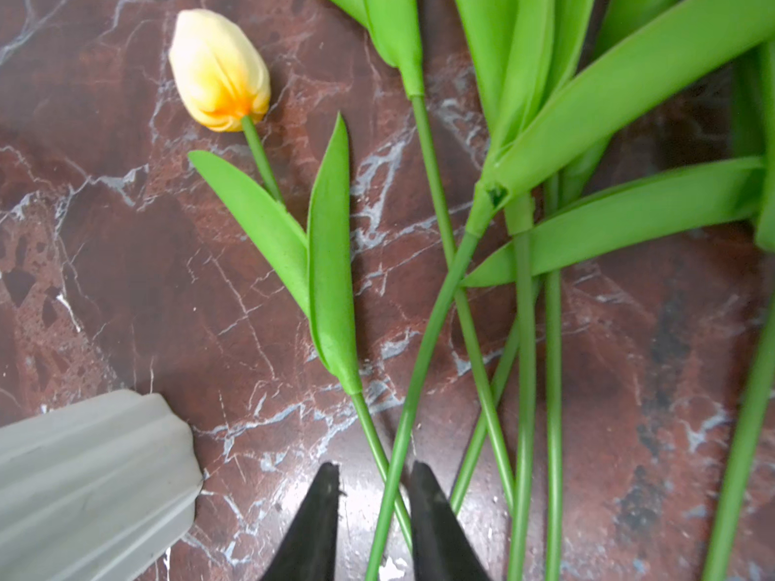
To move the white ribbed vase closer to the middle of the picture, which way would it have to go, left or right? right
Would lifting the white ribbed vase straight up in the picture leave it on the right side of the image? no
